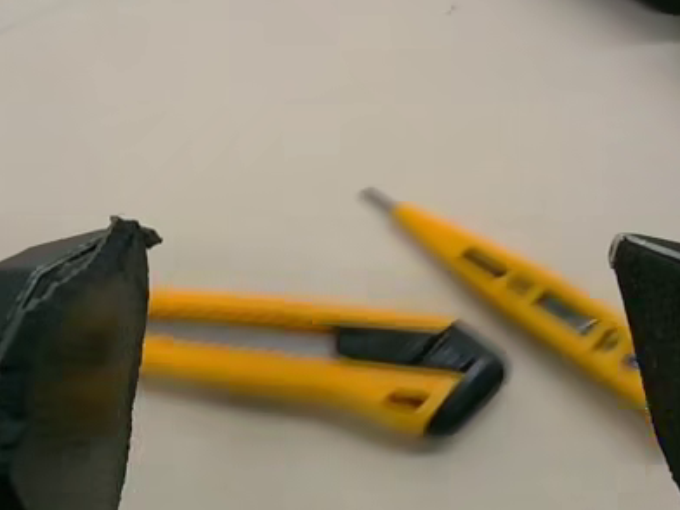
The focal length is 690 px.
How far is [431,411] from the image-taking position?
0.614 ft

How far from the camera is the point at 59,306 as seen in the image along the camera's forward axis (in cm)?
6.7

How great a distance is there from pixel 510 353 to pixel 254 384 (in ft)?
0.261

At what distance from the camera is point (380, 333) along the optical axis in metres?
0.210

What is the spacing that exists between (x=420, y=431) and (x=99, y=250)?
0.419 ft

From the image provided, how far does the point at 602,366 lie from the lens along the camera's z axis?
0.628 feet

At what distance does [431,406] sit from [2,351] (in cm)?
14.3

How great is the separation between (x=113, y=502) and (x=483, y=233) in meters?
0.185

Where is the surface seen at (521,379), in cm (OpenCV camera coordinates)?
(5.4, 3.7, 20.3)

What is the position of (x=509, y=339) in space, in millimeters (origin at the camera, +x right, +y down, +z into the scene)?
(53, 26, 213)

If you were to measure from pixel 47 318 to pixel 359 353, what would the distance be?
0.148 m

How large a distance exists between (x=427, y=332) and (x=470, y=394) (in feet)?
0.084

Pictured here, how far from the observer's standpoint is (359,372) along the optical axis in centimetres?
19.9

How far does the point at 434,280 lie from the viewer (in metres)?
0.232

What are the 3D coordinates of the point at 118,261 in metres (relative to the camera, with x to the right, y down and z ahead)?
(-0.028, 0.001, 0.086)

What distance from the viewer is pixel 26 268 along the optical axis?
7.1 centimetres

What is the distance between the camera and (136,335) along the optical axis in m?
0.093

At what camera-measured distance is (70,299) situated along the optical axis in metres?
0.069
